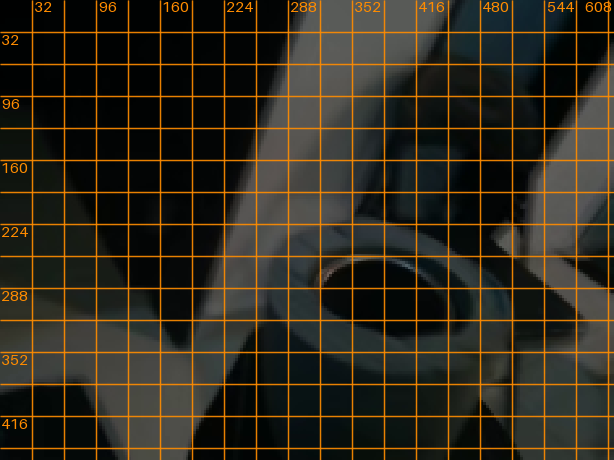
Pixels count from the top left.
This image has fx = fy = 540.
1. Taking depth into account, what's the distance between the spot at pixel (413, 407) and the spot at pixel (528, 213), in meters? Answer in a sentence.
The real-world distance between the spot at pixel (413, 407) and the spot at pixel (528, 213) is approximately 1.206 m.
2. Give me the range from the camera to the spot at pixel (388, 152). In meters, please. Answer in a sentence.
Along the camera's viewing axis, the spot at pixel (388, 152) is 1.126 m out.
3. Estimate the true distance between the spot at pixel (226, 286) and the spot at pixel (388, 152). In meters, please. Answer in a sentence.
The vector from the spot at pixel (226, 286) to the spot at pixel (388, 152) has a length of 0.431 m.
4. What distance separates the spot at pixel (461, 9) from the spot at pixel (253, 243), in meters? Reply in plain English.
Straight-line distance, the spot at pixel (461, 9) to the spot at pixel (253, 243): 0.587 m.
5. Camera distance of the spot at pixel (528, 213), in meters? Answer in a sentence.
The range from the camera to the spot at pixel (528, 213) is 1.177 m.
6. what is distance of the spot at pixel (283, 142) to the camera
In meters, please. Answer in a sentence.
In camera coordinates, the spot at pixel (283, 142) has a depth of 0.924 m.
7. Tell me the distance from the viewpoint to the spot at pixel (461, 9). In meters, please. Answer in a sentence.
From the viewpoint of this photo, the spot at pixel (461, 9) is 1.002 m away.
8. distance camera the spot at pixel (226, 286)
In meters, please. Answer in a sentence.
In camera coordinates, the spot at pixel (226, 286) has a depth of 1.070 m.
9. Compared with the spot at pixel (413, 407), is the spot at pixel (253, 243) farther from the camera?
yes
